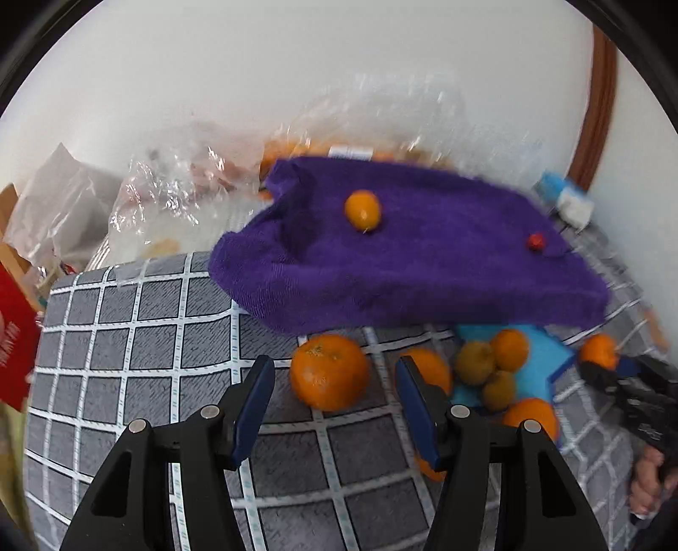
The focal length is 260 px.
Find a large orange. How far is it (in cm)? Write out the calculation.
Position in the image: (329, 372)
Endpoints: (290, 373), (369, 373)
Apparent size = 369 - 290 = 79 px
Actual size ≈ 3.9 cm
Depth = focal length · actual size / apparent size = 260 · 3.9 / 79 = 12.8 cm
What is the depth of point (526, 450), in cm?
5.0
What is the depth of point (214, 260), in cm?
13.5
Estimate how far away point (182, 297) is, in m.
0.17
